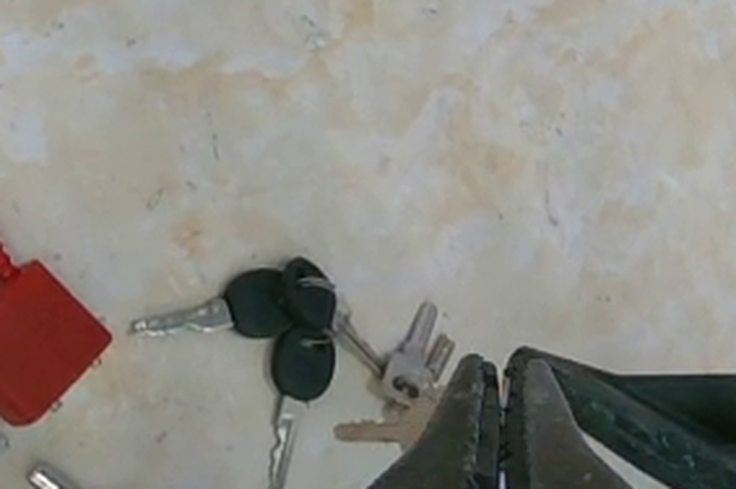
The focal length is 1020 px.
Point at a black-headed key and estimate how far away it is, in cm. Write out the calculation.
Location: (248, 308)
Opposite edges: (134, 333), (281, 300)
Span in the image = sqrt((281 - 134)^2 + (333 - 300)^2) = 151 px
Real span ≈ 4.7 cm
Depth = focal length * real span / span in the image = 1020 * 4.7 / 151 = 31.7 cm
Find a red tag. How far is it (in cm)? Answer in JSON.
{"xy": [29, 339], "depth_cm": 26.3}
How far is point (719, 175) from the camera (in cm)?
51.4
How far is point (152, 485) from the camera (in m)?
0.298
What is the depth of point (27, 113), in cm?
28.9
